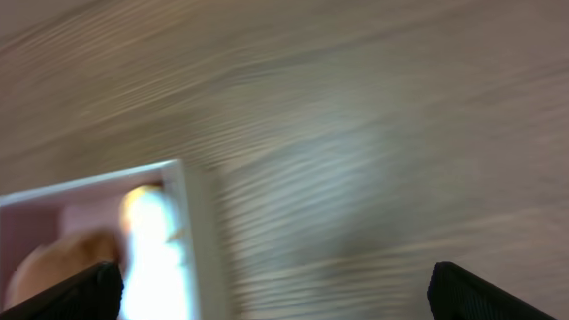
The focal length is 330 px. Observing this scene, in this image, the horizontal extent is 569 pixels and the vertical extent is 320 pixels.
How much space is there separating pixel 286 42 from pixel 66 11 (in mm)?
297

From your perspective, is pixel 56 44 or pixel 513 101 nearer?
pixel 513 101

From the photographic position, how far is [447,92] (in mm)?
322

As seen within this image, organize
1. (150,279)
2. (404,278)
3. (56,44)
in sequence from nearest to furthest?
1. (150,279)
2. (404,278)
3. (56,44)

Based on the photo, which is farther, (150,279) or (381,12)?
(381,12)

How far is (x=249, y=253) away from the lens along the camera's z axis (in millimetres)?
324

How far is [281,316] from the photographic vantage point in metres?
0.31

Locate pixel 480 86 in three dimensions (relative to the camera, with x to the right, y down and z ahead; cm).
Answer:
(18.8, -7.0, 31.8)

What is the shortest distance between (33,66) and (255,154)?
0.32 m

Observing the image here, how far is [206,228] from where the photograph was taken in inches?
11.63

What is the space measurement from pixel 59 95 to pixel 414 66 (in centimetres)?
41.3

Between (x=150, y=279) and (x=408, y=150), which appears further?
(x=408, y=150)

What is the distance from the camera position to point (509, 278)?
289 mm

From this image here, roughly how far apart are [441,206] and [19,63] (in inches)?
20.80

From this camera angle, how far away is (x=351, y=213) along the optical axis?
0.32 metres

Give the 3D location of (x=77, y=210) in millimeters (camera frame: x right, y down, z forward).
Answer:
(-236, 58, 357)

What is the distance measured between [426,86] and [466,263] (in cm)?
16.9

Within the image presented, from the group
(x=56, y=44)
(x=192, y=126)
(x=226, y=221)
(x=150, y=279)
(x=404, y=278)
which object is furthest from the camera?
(x=56, y=44)

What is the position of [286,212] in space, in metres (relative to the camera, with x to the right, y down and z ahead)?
(0.002, 0.053, 0.325)

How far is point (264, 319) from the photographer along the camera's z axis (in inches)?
12.28

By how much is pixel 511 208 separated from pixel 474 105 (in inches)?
3.93

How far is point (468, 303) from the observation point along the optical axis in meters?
0.08

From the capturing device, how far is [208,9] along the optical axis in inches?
14.79
